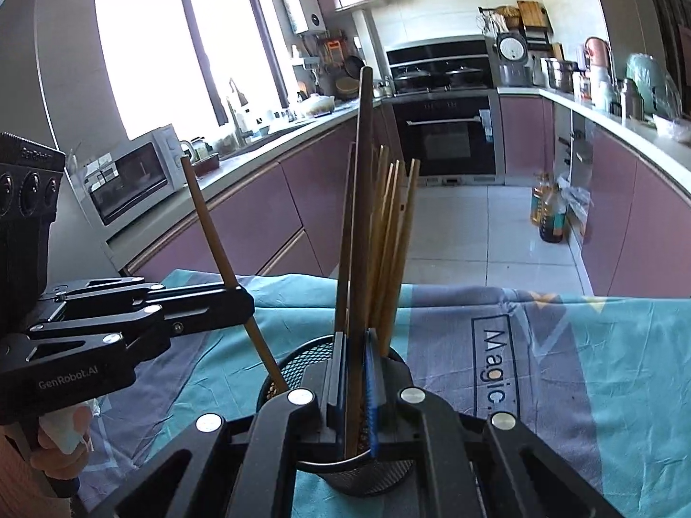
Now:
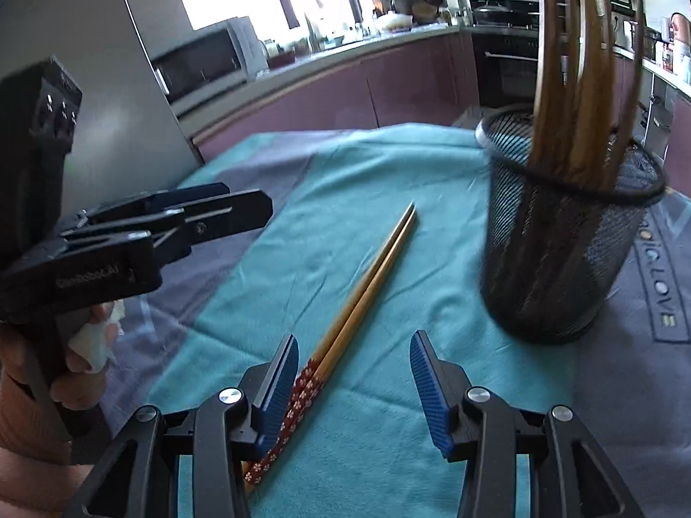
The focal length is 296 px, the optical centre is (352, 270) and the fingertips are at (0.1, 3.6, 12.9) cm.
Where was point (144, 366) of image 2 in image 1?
[114, 491]
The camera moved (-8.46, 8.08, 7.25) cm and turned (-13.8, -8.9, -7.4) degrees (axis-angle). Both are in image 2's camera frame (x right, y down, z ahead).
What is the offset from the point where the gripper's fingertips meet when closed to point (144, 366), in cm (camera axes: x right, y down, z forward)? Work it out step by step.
Same point in image 1: (114, 491)
Lens distortion: too large to triangulate
Depth ≈ 18.1 cm
Right of the camera ≈ -16.5 cm
Down from the camera ≈ 7.6 cm
Offset = (right, down, depth) - fingertips = (-16.5, 7.6, 18.1) - (0.1, 3.6, 12.9) = (-16.6, 4.0, 5.2) cm
Between the fingers? no
